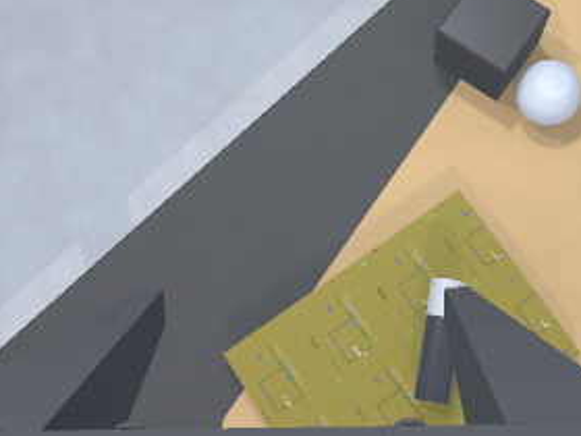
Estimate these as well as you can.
At what distance from the camera does the ball at (548, 92) appear? Roughly is fine.

0.43m.

Is point (413, 256) less than 0.2m out from the lens?

No.

Along the viewing direction, how far away is the block at (490, 34)? Roughly is fine.

0.43m.

How far off is the battery at (436, 349) from whoever took this picture? Roughly is fine.

0.42m.

Give me the direct distance from the book at (380, 327) to the ball at (548, 92). Roughly is fine.

0.17m.

How far from the camera would you say point (368, 304) is? Roughly is fine.

0.45m.

